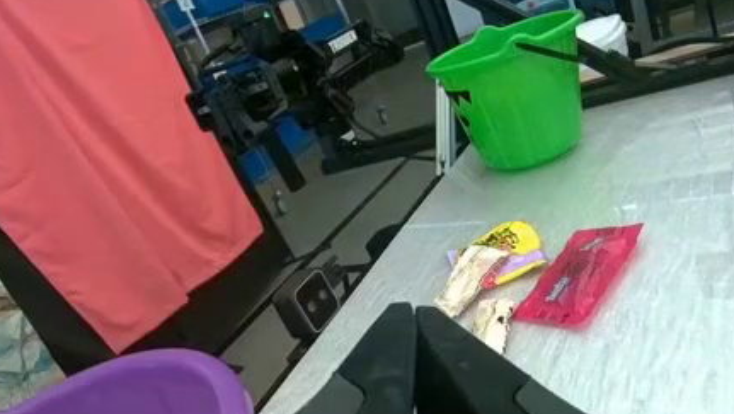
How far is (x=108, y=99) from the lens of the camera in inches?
84.00

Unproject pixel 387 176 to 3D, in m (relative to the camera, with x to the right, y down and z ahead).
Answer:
(0.132, -0.192, 3.597)

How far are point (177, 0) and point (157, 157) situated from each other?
5.613 feet

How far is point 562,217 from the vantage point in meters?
0.478

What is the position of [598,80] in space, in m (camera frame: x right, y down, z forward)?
(0.298, -0.161, 0.718)

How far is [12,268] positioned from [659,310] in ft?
6.608

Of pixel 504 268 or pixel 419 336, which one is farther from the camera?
pixel 504 268

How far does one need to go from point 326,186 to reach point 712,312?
3719 millimetres

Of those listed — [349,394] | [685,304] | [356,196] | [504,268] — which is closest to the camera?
[349,394]

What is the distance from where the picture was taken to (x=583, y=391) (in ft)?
0.969

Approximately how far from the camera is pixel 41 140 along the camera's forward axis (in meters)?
1.885

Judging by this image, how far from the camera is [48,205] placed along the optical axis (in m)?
1.896

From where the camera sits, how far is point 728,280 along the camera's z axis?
1.079ft

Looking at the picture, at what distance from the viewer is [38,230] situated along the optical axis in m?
1.869

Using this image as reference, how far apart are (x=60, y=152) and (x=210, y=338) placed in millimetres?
937

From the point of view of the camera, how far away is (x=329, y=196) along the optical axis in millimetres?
3745

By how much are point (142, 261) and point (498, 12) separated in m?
1.776

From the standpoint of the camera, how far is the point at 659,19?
2.660m

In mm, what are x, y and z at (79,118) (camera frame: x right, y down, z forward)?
(-1066, -326, 2056)

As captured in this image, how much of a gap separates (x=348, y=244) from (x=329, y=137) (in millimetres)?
2050

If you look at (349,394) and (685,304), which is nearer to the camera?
(349,394)

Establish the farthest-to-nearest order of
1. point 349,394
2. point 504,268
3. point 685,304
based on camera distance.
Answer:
point 504,268, point 685,304, point 349,394

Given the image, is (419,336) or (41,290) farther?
(41,290)
